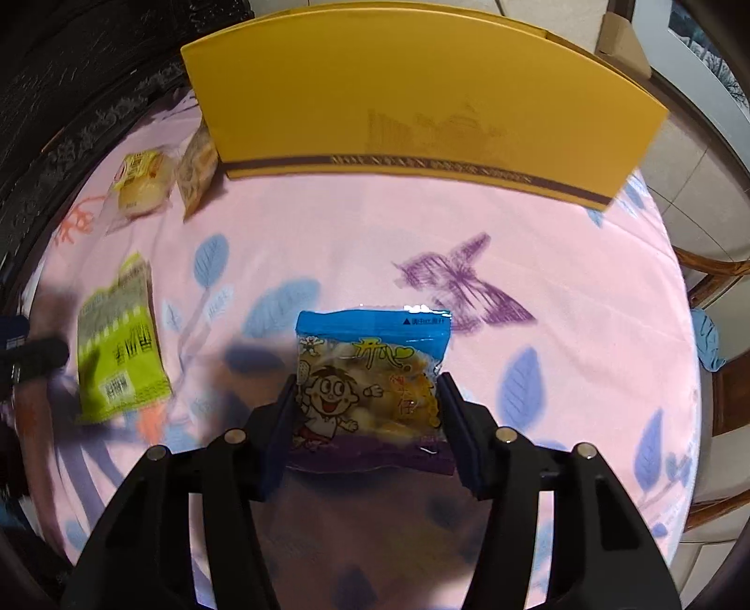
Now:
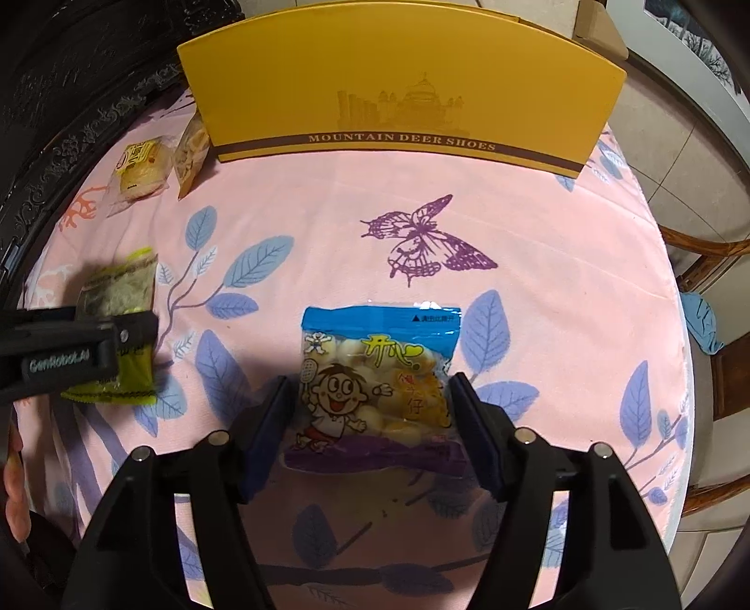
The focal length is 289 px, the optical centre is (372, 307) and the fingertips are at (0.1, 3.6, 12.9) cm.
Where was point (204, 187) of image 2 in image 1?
[213, 209]
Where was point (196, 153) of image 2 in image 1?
[203, 173]
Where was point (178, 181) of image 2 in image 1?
[183, 201]
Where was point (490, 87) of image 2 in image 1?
[536, 118]
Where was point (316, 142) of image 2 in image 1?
[338, 164]
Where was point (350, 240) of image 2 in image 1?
[382, 285]
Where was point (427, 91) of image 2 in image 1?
[468, 117]
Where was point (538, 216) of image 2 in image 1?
[571, 257]
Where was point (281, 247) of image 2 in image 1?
[305, 292]
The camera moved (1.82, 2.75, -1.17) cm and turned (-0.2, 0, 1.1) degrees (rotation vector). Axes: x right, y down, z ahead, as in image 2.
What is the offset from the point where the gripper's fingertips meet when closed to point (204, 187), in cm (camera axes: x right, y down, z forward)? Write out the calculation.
Same point in image 1: (213, 209)
Lens distortion: too large to triangulate
Depth ≈ 19.5 cm
Right of the camera ≈ -13.9 cm
Down from the camera ≈ -10.0 cm
From the fingertips = (right, down, depth) - fingertips = (-13.9, -10.0, 19.5) - (0.1, 3.6, 12.9) = (-14.0, -13.6, 6.6) cm
Would the fingertips close on that exact spot? no
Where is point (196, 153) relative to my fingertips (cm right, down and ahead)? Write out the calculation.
Same point in image 1: (203, 173)
Lens distortion: too large to triangulate
Depth ≈ 16.9 cm
Right of the camera ≈ -13.5 cm
Down from the camera ≈ -11.9 cm
From the fingertips = (right, down, depth) - fingertips = (-13.5, -11.9, 16.9) - (0.1, 3.6, 12.9) = (-13.6, -15.5, 4.0) cm
Would the fingertips close on that exact spot? no
